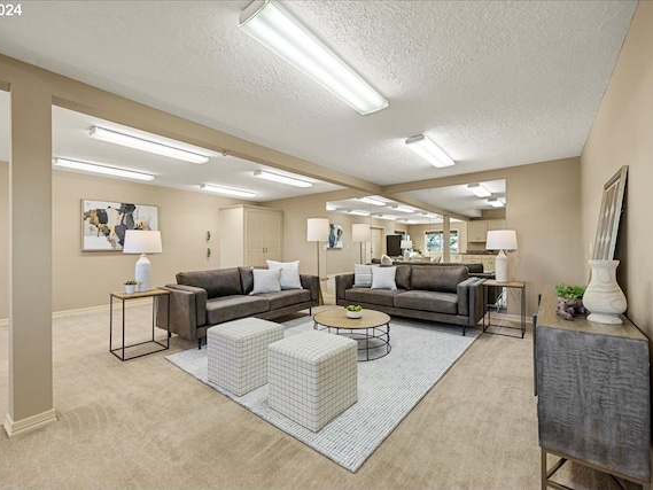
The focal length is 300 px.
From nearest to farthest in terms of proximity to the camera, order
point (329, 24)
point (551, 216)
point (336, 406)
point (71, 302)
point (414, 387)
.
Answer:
point (329, 24), point (336, 406), point (414, 387), point (551, 216), point (71, 302)

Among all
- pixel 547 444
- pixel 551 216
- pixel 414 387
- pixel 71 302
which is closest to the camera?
pixel 547 444

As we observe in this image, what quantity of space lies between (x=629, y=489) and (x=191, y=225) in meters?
7.32

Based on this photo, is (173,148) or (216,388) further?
(173,148)

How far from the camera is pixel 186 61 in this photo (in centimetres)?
207

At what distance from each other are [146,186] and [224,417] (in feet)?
18.1

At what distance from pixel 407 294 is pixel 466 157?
212cm

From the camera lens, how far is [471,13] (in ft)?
5.17

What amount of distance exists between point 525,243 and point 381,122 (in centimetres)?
313

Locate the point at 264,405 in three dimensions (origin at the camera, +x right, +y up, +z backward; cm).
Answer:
(-46, -120, -223)

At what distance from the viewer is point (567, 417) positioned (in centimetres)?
130

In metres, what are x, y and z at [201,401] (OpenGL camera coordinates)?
(-0.96, -1.21, -2.33)

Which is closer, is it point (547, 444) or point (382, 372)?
point (547, 444)

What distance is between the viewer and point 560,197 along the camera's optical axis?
414 centimetres

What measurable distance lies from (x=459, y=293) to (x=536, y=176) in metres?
2.25

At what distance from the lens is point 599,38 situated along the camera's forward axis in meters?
1.75

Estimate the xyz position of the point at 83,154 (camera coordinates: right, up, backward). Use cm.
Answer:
(-332, 124, -419)

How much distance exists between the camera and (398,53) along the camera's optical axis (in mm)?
1914

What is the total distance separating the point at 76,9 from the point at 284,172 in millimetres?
3648

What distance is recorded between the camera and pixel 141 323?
15.3 feet

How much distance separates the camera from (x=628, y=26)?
1.63 meters

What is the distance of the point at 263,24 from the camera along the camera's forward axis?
161 centimetres

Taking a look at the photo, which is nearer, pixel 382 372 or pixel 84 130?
pixel 382 372
